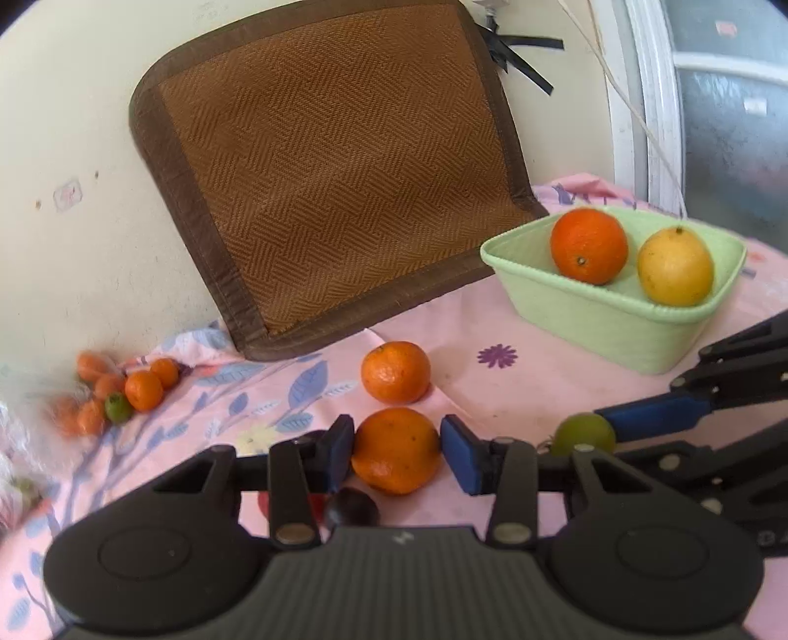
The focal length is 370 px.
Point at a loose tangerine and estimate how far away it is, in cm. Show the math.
Location: (395, 373)
Opposite edges: (360, 373), (431, 373)
Size in the image = 431 - 360 = 71 px
Real size ≈ 4.0 cm
Depth = focal length · real size / size in the image = 370 · 4.0 / 71 = 20.8 cm
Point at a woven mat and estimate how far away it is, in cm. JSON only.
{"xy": [335, 163], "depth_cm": 32.1}
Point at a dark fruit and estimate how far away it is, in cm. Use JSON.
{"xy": [352, 507], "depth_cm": 13.5}
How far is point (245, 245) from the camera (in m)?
0.323
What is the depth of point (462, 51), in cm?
31.2
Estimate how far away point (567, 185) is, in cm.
44.8
